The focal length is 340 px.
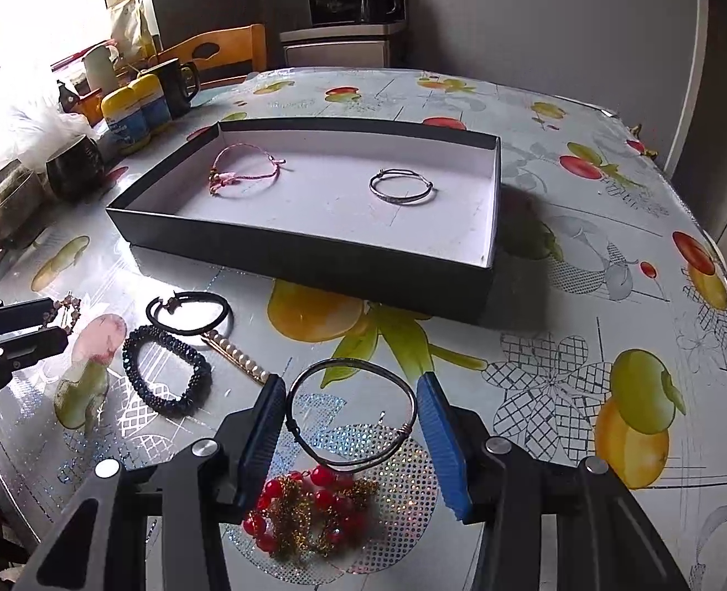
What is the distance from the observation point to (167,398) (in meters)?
0.155

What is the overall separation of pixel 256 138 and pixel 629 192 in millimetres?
405

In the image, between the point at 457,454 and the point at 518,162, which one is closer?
the point at 457,454

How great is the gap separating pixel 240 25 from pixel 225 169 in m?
1.364

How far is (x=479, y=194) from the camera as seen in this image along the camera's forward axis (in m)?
0.255

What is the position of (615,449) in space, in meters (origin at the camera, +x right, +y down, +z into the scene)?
(0.126, 0.075, 0.121)

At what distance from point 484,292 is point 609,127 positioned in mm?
519

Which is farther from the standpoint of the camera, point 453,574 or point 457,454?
point 453,574

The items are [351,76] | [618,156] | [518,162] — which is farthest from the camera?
[351,76]

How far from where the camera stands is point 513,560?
4.0 centimetres

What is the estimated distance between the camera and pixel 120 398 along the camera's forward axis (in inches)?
6.04

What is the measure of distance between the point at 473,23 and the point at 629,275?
1.343 m

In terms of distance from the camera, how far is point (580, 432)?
13.1 cm

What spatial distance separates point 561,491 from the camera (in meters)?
0.058

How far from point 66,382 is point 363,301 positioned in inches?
8.24

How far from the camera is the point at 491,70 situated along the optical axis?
110.4 centimetres

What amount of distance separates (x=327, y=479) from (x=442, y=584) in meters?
0.066

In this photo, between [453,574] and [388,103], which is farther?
[388,103]

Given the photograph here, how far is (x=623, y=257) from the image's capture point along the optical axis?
0.673ft

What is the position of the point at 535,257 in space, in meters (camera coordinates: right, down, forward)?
(0.117, -0.026, 0.209)

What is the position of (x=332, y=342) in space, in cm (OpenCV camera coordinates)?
(-1.6, 2.5, 17.6)

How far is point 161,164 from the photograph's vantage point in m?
0.266

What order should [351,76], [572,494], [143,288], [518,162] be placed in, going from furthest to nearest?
[351,76], [518,162], [143,288], [572,494]
